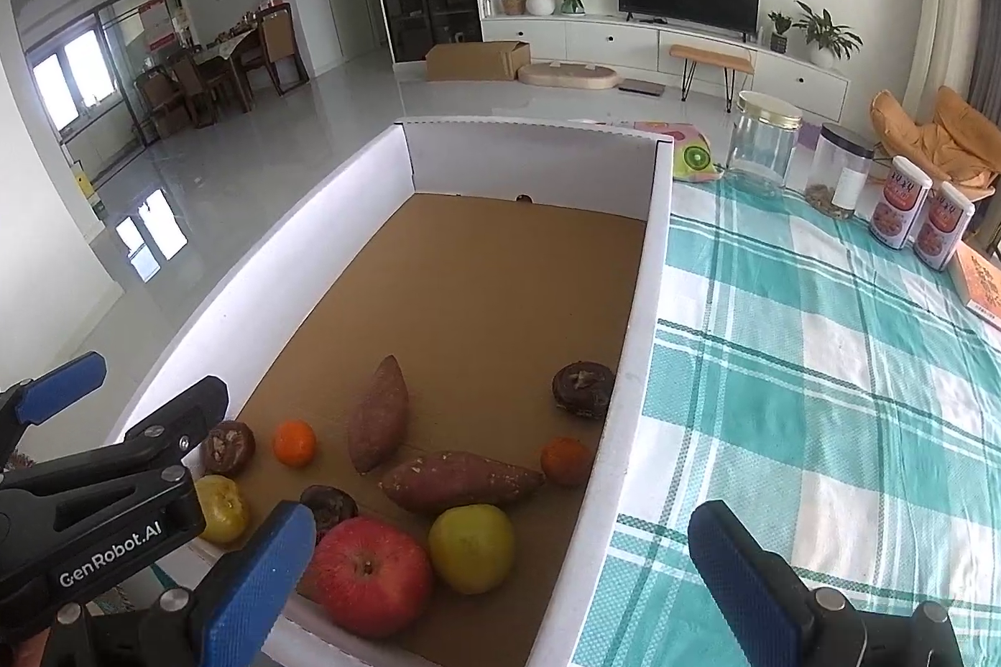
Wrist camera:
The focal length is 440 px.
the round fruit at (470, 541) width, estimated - 4.7 cm.
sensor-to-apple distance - 20.7 cm.
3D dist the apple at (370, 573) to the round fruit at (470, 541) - 5.6 cm.
